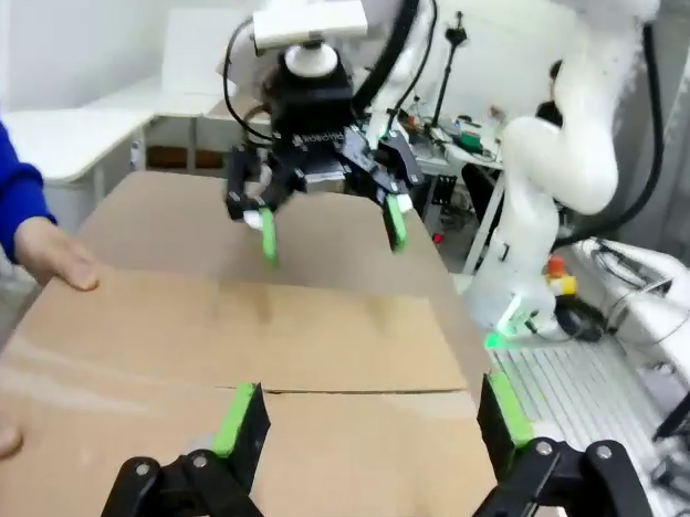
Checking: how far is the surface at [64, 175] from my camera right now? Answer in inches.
About 26.1 in
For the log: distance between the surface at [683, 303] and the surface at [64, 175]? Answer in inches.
About 58.4 in
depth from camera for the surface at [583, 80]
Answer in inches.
About 20.8 in
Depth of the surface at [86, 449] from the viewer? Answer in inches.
About 7.0 in
